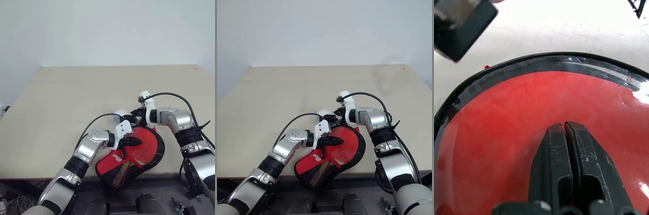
What's the distance from my viewpoint to pixel 557,165? Answer in cm. 6.3 cm.
What distance separates pixel 496,55 from the camera? Answer in cm. Close to 20.8 cm.
Length of the straight line joining pixel 486,181 and pixel 517,76? Answer in cm. That's roughly 8.7 cm.
